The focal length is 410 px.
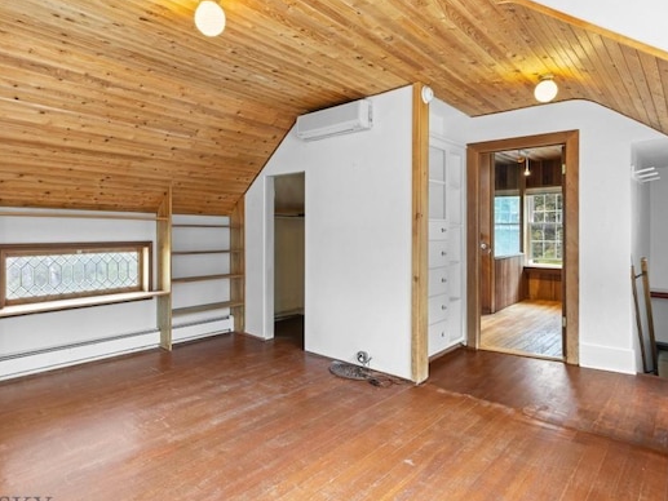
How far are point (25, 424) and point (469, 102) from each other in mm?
4524

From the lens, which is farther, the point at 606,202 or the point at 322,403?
the point at 606,202

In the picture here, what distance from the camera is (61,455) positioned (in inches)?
91.7

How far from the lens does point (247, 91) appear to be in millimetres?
3410

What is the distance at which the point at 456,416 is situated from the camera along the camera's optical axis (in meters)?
2.96

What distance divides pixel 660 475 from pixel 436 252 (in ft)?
7.54

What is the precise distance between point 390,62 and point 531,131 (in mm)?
2037

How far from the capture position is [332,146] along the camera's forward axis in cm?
407

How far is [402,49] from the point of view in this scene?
279cm

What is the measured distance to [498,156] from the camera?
286 inches

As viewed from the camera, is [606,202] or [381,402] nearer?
[381,402]

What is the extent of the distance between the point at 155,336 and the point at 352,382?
2358mm

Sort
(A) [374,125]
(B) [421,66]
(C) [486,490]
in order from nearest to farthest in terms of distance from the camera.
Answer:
(C) [486,490] → (B) [421,66] → (A) [374,125]

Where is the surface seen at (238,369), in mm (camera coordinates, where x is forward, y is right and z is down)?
(3843, -896, 1105)

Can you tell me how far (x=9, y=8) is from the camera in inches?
79.9

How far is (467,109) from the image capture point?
4353 mm

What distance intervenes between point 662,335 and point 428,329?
3.38 metres

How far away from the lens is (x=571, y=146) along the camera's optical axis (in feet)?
13.4

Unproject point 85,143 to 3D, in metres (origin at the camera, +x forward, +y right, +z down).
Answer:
(3.26, -2.06, -0.88)

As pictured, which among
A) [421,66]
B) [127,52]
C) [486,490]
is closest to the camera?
[486,490]

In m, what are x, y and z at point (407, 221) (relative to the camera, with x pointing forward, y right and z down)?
(3.56, 0.62, -0.25)

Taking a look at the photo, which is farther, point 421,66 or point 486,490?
point 421,66

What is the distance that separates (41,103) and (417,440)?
3.39m
